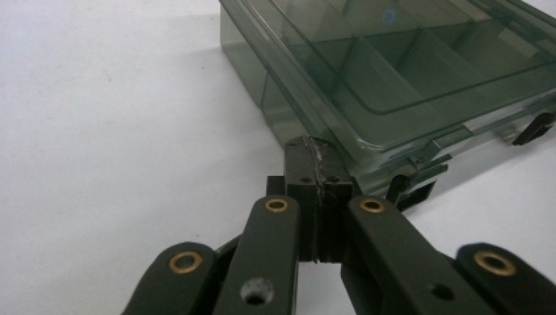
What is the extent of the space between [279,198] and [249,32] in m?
0.087

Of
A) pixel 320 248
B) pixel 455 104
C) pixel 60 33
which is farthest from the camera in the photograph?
pixel 60 33

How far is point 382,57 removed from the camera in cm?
13.0

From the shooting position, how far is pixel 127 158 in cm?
12.6

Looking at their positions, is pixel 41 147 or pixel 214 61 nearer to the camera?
pixel 41 147

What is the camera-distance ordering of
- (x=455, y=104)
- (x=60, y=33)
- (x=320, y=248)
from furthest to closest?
(x=60, y=33) > (x=455, y=104) > (x=320, y=248)

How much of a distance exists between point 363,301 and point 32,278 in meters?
0.106

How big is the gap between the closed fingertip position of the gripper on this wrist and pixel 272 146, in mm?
36

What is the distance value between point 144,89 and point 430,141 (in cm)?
13.8

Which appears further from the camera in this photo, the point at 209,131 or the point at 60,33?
the point at 60,33

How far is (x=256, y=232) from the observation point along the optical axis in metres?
0.062

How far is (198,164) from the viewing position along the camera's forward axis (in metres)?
0.131

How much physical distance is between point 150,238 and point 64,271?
0.092 feet

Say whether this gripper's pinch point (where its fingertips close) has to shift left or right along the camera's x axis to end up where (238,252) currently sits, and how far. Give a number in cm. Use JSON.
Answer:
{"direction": "left", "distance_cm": 1.8}

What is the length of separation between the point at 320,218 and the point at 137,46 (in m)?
0.157

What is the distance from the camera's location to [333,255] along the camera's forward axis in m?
0.081

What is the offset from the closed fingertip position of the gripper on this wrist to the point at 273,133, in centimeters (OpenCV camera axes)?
(-1.2, -1.9, 3.6)

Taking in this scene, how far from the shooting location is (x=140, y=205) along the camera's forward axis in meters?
0.115

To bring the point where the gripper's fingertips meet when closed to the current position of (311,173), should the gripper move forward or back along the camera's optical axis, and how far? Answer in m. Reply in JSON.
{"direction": "back", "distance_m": 0.032}

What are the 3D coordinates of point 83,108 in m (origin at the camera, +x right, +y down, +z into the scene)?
(-0.094, -0.024, 0.137)

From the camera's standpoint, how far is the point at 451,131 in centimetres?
10.1

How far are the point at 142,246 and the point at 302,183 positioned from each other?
0.070 meters

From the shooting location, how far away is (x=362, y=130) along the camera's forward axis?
0.092 metres

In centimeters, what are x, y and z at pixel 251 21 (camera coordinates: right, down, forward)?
(-1.1, -5.9, 12.4)

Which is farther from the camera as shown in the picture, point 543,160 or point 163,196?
point 543,160

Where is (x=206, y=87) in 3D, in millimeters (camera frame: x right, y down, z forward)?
(-40, -39, 161)

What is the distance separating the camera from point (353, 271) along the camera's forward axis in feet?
0.241
